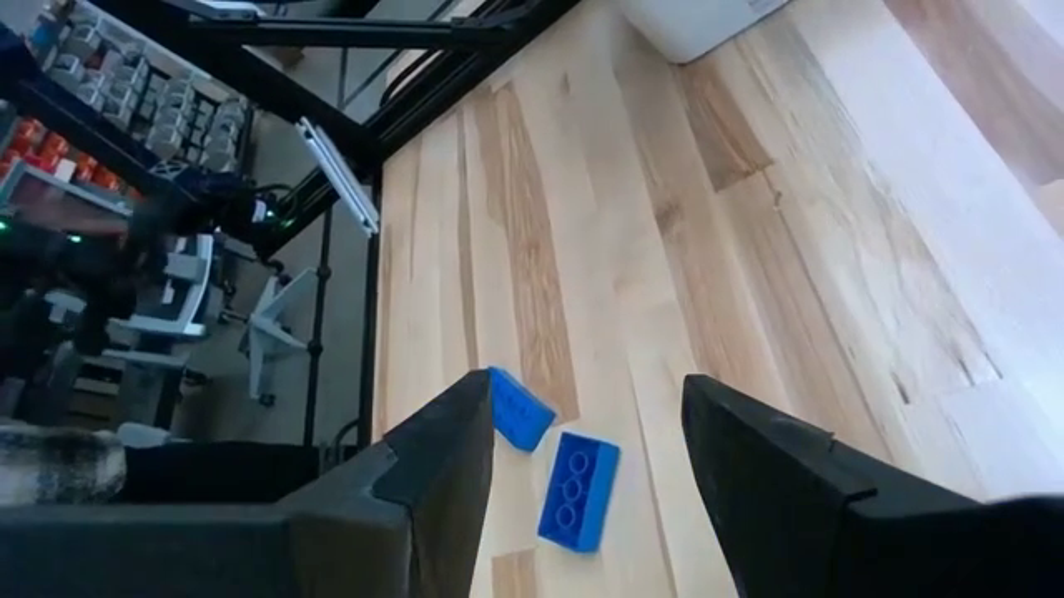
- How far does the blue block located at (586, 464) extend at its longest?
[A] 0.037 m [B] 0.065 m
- B
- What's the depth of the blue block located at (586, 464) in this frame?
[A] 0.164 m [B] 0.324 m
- B
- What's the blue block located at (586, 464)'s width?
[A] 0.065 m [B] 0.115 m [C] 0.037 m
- C
